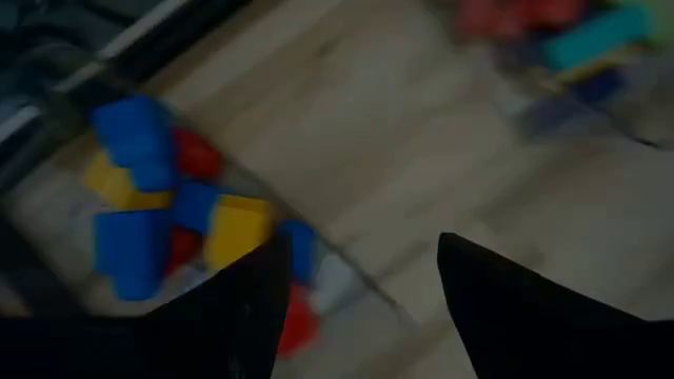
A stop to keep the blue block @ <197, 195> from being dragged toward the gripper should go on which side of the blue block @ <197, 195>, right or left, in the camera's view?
right

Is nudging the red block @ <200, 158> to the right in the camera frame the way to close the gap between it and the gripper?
yes

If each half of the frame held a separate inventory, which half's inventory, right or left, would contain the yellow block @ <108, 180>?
left

